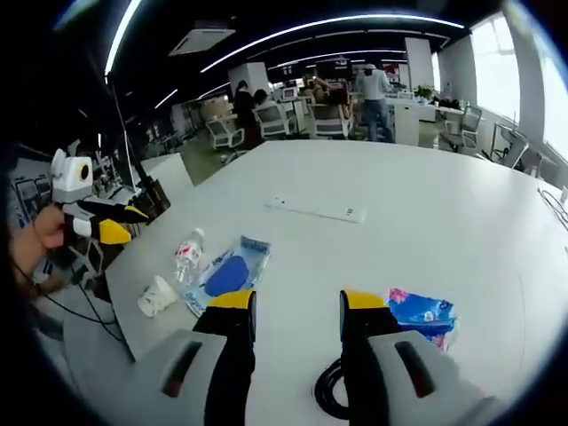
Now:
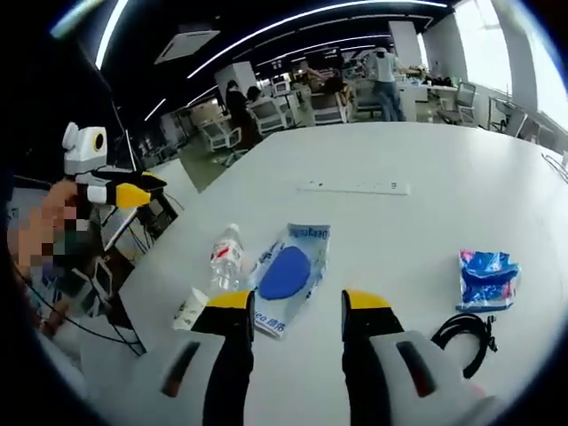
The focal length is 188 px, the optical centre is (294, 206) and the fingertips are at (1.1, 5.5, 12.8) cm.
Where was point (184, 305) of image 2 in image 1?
[147, 288]
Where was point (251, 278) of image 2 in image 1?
[202, 276]
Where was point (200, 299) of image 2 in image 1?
[159, 285]
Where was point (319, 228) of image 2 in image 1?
[261, 244]
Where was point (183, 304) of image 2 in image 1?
[147, 287]
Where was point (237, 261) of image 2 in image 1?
[195, 260]
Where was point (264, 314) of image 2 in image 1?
[201, 304]
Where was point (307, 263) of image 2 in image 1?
[246, 271]
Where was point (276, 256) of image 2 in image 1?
[225, 261]
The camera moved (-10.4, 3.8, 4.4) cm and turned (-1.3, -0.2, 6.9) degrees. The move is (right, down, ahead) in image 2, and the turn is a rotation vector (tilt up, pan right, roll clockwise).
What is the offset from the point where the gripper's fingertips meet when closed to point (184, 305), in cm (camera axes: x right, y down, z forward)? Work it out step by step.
In image 1: (147, 288)
Lens distortion: too large to triangulate
Depth by eye ≈ 24.0 cm
Right of the camera ≈ -18.3 cm
Down from the camera ≈ 16.6 cm
From the fingertips = (right, down, depth) − fingertips = (-18.3, 16.6, 24.0) − (1.1, 5.5, 12.8) = (-19.4, 11.1, 11.2) cm
Between the fingers? no
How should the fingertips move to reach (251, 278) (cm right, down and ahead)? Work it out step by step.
In image 1: (202, 276)
Lens distortion: too large to triangulate
Depth by eye ≈ 31.9 cm
Right of the camera ≈ -7.8 cm
Down from the camera ≈ 13.1 cm
From the fingertips = (right, down, depth) − fingertips = (-7.8, 13.1, 31.9) − (1.1, 5.5, 12.8) = (-8.9, 7.6, 19.1) cm
Between the fingers? no
